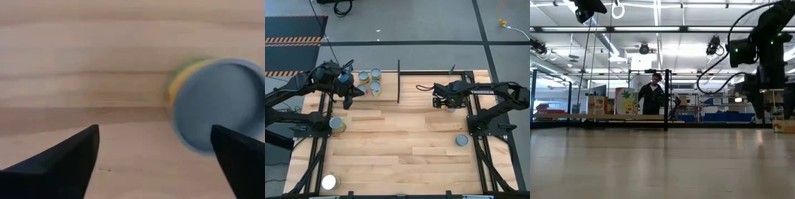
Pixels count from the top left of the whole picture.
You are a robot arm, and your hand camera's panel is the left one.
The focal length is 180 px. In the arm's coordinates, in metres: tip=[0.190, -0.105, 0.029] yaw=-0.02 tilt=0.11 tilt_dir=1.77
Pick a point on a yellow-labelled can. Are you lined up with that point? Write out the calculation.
Yellow-labelled can: at (221, 104)
Where the gripper would land: (154, 111)
Error right in the image: about 0.050 m
Error up in the image: about 0.009 m
Image right, in the arm's axes = (cos(yaw), sin(yaw)) = (cos(-0.02), sin(-0.02)) = (1.000, -0.020)
Image up, in the arm's axes = (-sin(yaw), cos(yaw)) = (0.020, 1.000)
Move = error right * image right + error up * image up = 0.050 * (1.000, -0.020) + 0.009 * (0.020, 1.000) = (0.050, 0.008) m
New position = tip + move = (0.190, -0.105) + (0.050, 0.008) = (0.240, -0.097) m
Length of the move = sqrt(0.050^2 + 0.008^2) = 0.051 m
Lined up (within 0.02 m)? 0.051 >= 0.02, so no
